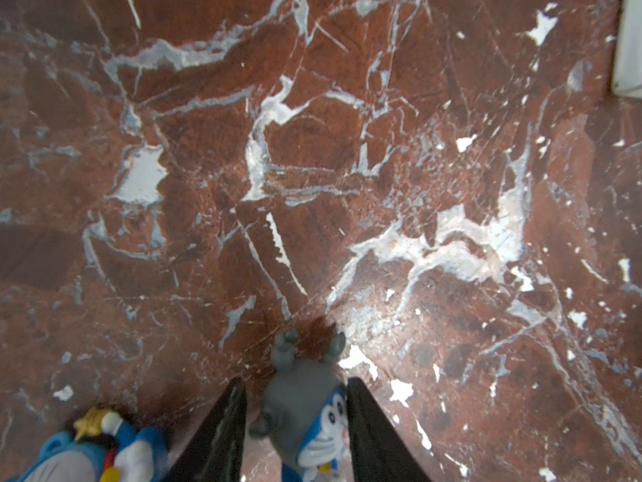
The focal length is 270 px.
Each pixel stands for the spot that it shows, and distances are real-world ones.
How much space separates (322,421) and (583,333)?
4.79 inches

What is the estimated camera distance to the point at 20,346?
0.085m

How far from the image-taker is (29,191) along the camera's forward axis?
8.1cm

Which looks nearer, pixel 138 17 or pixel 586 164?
pixel 138 17

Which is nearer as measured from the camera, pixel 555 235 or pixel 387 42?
pixel 387 42

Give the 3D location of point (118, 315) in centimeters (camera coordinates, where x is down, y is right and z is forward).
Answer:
(2.5, -7.3, 9.0)

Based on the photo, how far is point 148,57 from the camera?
0.085 metres

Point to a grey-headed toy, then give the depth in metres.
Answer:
[303, 409], 0.084 metres

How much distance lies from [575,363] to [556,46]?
0.401 ft

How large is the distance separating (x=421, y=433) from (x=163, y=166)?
14.1cm

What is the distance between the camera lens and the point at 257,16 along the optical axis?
0.090 metres

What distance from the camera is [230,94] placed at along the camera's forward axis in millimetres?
91

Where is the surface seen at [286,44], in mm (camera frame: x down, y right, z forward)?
(-64, -13, 93)

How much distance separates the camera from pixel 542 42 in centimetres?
11.1

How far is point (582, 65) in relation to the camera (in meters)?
0.115

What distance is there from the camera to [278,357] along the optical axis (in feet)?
0.315

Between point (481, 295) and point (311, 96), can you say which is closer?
point (311, 96)

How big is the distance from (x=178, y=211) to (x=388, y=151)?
7.9 cm
